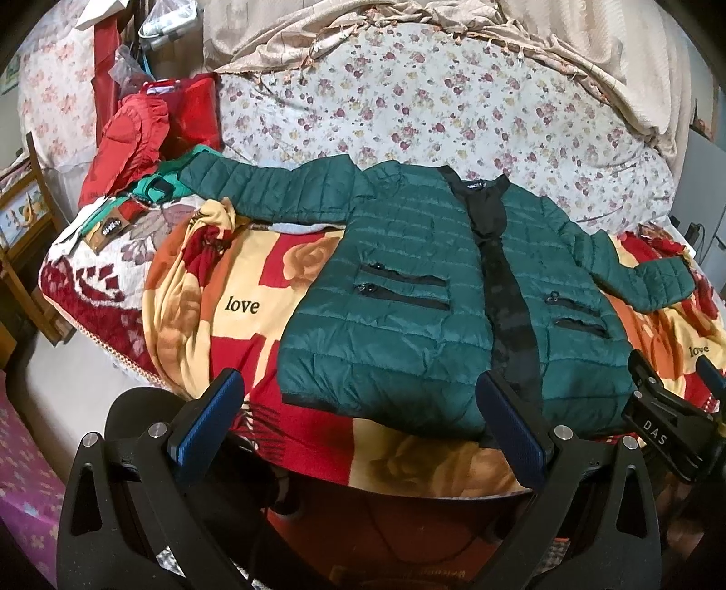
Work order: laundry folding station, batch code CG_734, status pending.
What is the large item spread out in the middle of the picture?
A quilted jacket
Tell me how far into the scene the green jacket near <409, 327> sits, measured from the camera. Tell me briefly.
The distance from the camera to the green jacket near <409, 327> is 27.5cm.
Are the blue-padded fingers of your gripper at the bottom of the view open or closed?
They are open, with a wide gap between them.
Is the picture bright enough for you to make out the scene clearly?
Yes, the scene is well lit and easy to make out.
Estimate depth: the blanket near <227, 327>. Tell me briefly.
The z-distance from the camera to the blanket near <227, 327> is 32.4cm.
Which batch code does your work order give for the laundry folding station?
The work order gives the batch code CG_734.
